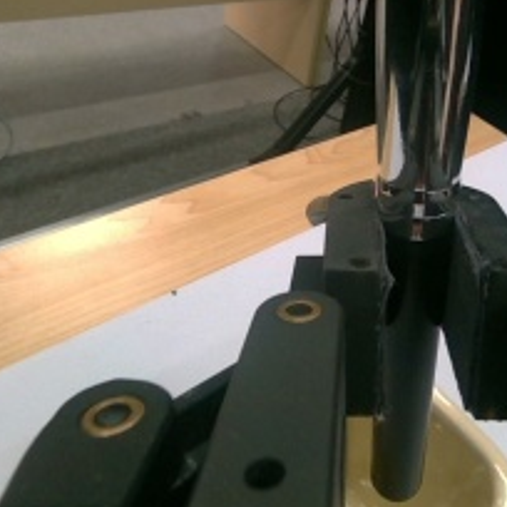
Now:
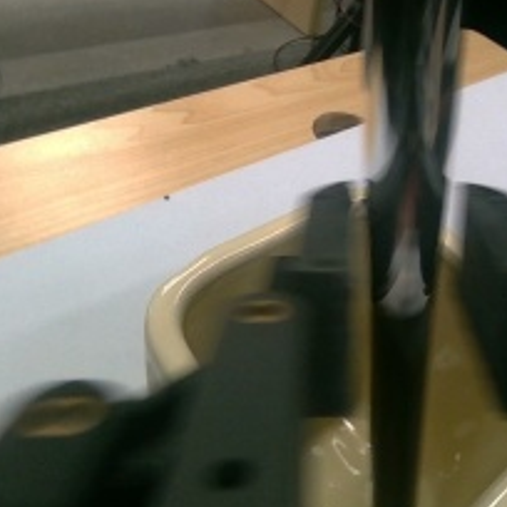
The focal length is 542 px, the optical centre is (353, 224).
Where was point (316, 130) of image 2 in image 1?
[311, 215]
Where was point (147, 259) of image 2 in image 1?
[158, 353]
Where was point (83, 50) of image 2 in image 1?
[90, 107]
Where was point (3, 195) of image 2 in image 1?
[28, 290]
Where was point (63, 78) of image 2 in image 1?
[71, 134]
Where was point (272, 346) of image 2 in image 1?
on the gripper
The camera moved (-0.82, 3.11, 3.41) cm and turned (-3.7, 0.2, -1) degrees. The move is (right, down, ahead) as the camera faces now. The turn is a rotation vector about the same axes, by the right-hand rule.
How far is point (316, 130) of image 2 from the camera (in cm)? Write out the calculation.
In image 1: (311, 215)
Lens distortion: small
Without the rotation = (311, 215) rotated by (3.7, -0.2, 1) degrees = (309, 179)
Disparity in y = 179 − 130 = 49 px
Pixels from centre = 179 − 224 = -45 px
Depth = (focal length × move down − pixels from centre × move ahead) ÷ disparity = (542 × 3.11 − (-45) × 3.41) ÷ 49 = (1685.62 − (-153.45)) ÷ 49 = 1839.07 ÷ 49 = 37.5 cm
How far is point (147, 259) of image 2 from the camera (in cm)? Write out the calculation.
In image 1: (158, 353)
Lens distortion: small
Without the rotation = (158, 353) rotated by (3.7, -0.2, 1) degrees = (157, 313)
Disparity in y = 313 − 259 = 54 px
Pixels from centre = 313 − 224 = 89 px
Depth = (focal length × move down − pixels from centre × move ahead) ÷ disparity = (542 × 3.11 − 89 × 3.41) ÷ 54 = (1685.62 − 303.49) ÷ 54 = 1382.13 ÷ 54 = 25.6 cm
